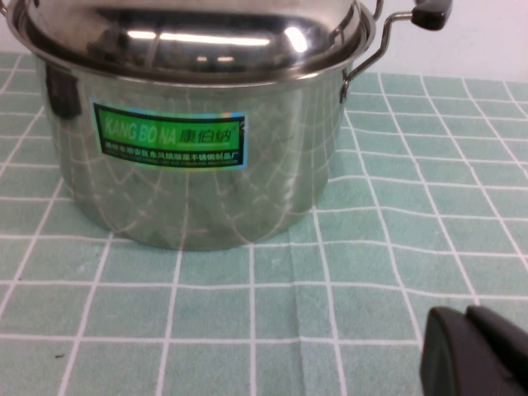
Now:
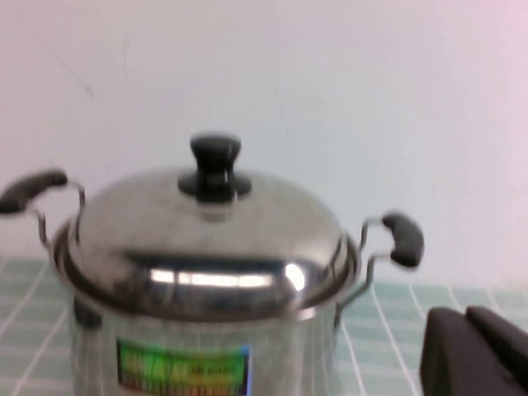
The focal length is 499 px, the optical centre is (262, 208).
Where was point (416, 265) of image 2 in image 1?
[439, 29]
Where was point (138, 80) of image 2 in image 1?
out of view
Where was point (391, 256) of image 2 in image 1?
[412, 17]
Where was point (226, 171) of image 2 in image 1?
out of view
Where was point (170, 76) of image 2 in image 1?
out of view
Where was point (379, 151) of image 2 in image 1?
out of view
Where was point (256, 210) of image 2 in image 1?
out of view
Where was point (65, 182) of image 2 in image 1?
out of view
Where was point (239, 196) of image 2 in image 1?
out of view
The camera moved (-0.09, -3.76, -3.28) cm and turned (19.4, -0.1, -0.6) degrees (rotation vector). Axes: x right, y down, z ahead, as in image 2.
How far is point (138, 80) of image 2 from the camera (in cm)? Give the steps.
In image 1: out of view, so can't triangulate
Depth: about 52.9 cm
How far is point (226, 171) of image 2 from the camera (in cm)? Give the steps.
In image 1: out of view, so can't triangulate
Depth: about 37.3 cm
